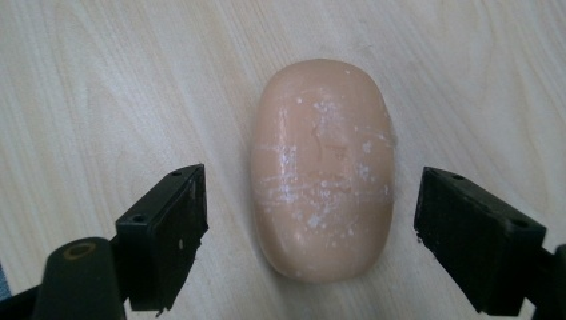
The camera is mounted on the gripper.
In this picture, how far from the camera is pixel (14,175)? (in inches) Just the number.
5.4

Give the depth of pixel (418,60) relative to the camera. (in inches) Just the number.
5.5

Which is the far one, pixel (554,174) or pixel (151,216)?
pixel (554,174)

